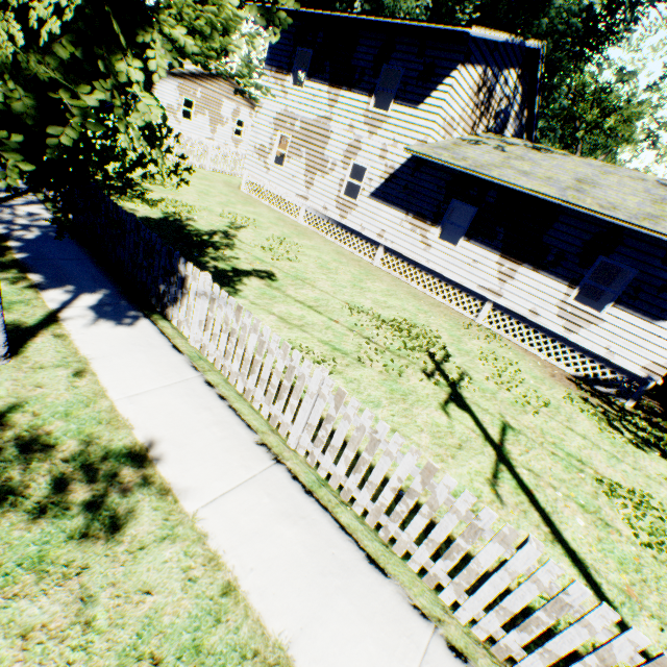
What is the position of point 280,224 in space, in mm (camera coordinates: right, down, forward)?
(-2449, -5067, 15516)

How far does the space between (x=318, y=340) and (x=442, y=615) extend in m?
4.96

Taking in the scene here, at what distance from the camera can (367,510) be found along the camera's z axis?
13.2 ft

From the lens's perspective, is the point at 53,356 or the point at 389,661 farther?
the point at 53,356

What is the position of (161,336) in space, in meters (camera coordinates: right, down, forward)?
(-2.77, 0.04, 5.36)

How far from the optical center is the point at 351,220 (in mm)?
15078

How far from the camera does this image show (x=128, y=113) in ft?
9.21

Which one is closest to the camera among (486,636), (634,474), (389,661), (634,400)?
(389,661)

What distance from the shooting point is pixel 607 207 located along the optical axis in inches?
361

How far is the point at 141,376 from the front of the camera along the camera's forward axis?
4473 mm

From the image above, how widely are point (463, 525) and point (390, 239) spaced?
38.5ft

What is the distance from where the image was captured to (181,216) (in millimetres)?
11469

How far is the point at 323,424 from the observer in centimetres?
395

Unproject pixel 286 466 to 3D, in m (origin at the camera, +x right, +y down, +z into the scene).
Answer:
(-0.57, 1.61, 4.04)

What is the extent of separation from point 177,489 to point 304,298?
617 cm

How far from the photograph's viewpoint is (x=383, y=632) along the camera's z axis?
2.90m

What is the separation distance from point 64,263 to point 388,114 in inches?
491

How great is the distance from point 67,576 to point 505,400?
8020 mm

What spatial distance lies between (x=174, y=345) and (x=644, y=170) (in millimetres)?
51084

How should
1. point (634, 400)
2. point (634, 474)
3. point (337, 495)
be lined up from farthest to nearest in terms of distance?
point (634, 400), point (634, 474), point (337, 495)

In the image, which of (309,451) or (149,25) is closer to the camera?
(149,25)

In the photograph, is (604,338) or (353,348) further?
(604,338)

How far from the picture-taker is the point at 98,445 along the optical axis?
136 inches
